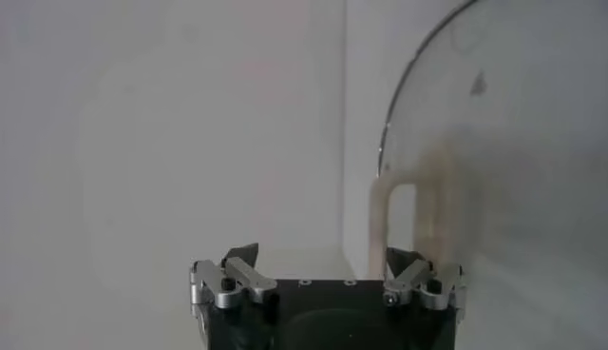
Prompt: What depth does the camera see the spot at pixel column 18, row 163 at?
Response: About 15.0 inches.

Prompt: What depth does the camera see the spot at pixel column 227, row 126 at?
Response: About 16.7 inches.

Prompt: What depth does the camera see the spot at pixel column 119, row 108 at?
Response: About 15.4 inches.

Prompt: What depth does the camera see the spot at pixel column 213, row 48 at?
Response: About 15.8 inches.

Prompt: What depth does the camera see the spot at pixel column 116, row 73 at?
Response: About 15.1 inches.

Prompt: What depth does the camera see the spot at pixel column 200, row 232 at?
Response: About 17.6 inches.

